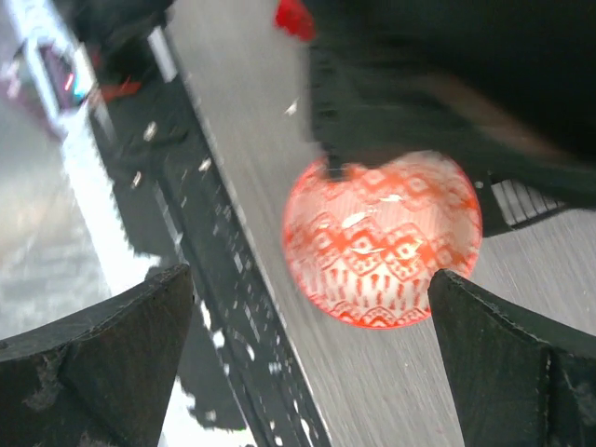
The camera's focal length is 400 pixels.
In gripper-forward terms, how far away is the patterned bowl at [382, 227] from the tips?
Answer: It's 0.097 meters.
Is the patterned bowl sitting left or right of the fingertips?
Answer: Right, that's it.
